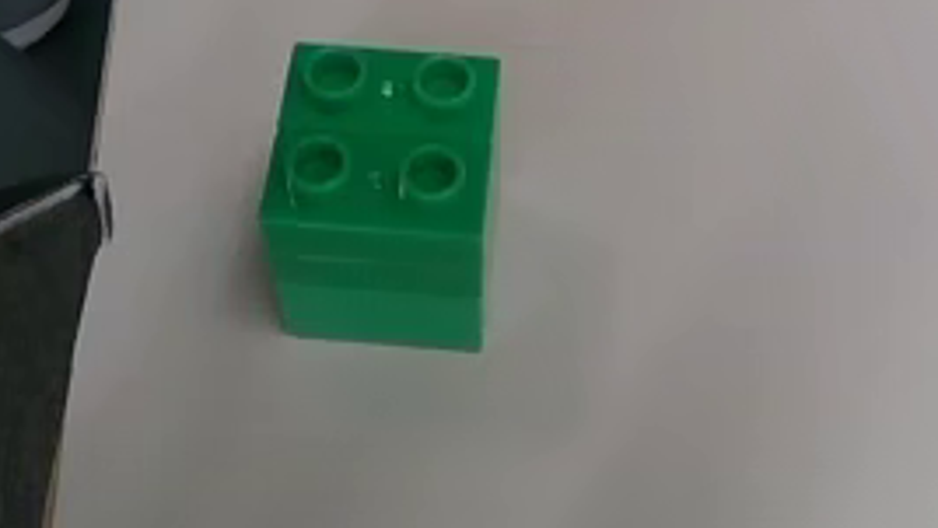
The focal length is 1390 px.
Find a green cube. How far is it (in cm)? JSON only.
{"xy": [376, 197], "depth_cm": 18.5}
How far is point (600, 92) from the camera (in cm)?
24.3
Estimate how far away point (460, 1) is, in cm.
25.5
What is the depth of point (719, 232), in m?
0.227
